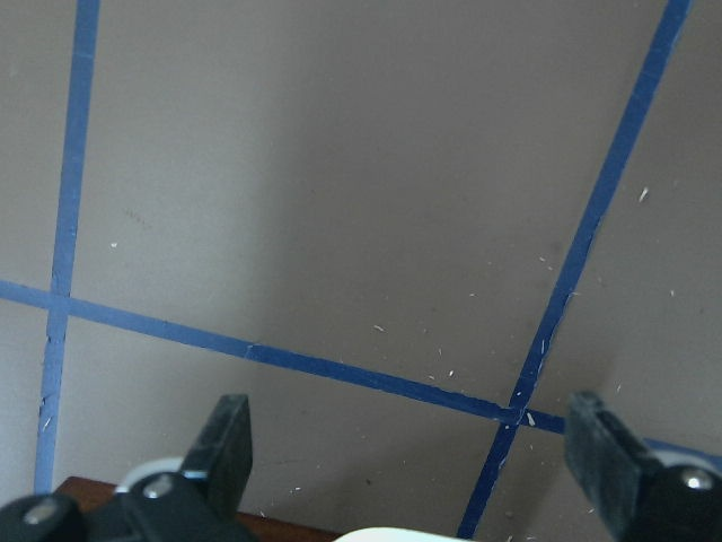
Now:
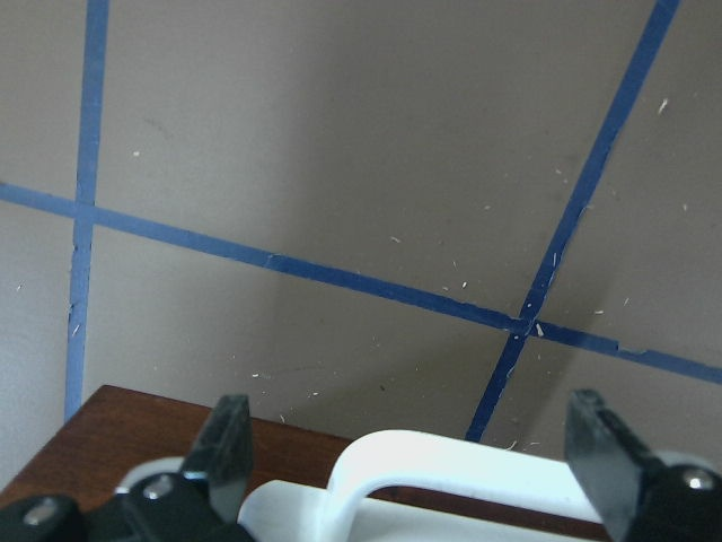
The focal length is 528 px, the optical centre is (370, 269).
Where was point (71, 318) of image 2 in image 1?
[42, 412]
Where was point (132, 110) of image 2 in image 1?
[110, 202]
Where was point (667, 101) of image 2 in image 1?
[647, 189]
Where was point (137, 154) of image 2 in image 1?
[114, 245]
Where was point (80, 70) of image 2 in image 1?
[59, 164]
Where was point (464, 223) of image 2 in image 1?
[448, 311]
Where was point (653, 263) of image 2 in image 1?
[644, 349]
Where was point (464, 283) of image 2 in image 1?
[450, 372]
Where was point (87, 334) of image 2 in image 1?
[58, 428]
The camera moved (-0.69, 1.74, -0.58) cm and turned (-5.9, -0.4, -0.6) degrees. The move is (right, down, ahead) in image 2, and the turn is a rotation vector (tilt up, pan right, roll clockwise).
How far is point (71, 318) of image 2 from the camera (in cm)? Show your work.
Same point in image 1: (42, 412)
Lens distortion: small
Corrected for the turn = (42, 412) rotated by (5.9, 0.4, 0.6) degrees = (53, 351)
Parallax in y = 351 - 318 = 33 px
Pixels from centre = 351 - 269 = 82 px
Depth = (focal length * move down - pixels from centre * move ahead) / parallax = (528 * 1.74 - 82 * (-0.58)) / 33 = (918.72 - (-47.56)) / 33 = 966.28 / 33 = 29.3 cm
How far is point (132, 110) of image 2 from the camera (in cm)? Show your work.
Same point in image 1: (110, 202)
Lens distortion: small
Corrected for the turn = (110, 202) rotated by (5.9, 0.4, 0.6) degrees = (111, 143)
Parallax in y = 143 - 110 = 33 px
Pixels from centre = 143 - 269 = -126 px
Depth = (focal length * move down - pixels from centre * move ahead) / parallax = (528 * 1.74 - (-126) * (-0.58)) / 33 = (918.72 - 73.08) / 33 = 845.64 / 33 = 25.6 cm
